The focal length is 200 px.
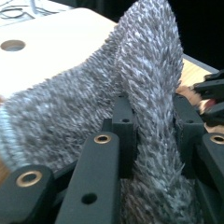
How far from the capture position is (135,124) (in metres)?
0.088

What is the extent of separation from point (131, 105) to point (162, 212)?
47 mm

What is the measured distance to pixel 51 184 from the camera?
2.48 inches

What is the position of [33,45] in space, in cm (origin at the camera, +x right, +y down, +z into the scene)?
(-16.1, -13.8, 43.7)

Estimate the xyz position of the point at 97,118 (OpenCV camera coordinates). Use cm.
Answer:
(-0.9, 0.4, 13.6)

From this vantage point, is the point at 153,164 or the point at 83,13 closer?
the point at 153,164

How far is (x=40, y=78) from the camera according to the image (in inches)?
14.32

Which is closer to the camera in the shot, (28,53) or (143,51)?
(143,51)

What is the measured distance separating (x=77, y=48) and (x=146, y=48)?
0.368 metres

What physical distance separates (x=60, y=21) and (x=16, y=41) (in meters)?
0.130

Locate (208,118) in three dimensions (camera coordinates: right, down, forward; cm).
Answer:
(9.3, 0.6, 18.4)

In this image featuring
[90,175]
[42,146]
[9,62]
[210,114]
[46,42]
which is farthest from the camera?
[46,42]

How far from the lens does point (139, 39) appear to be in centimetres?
10.1

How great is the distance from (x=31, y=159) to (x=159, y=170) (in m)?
0.089

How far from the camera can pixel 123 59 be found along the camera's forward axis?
10.2 centimetres

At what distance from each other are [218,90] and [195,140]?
0.167 metres

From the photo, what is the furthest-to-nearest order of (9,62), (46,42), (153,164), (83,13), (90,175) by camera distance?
(83,13)
(46,42)
(9,62)
(153,164)
(90,175)

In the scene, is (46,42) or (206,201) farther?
(46,42)

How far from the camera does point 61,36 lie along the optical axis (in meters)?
0.469

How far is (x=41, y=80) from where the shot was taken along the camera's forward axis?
14.17 inches

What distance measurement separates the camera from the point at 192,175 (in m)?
0.081

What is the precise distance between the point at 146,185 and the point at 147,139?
1.8 centimetres

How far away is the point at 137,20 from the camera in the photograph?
108 mm
